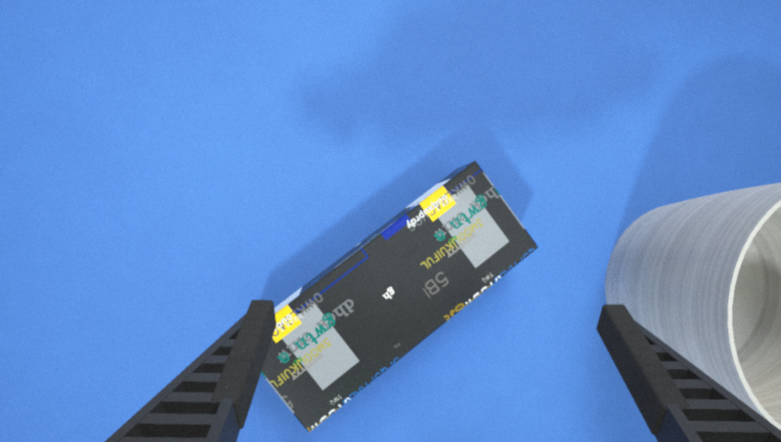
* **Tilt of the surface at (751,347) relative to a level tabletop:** 83 degrees
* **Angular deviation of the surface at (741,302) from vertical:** 90 degrees
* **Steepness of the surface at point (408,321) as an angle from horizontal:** 0 degrees
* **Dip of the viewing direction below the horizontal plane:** 82 degrees
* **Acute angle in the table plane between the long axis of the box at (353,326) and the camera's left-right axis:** 37 degrees
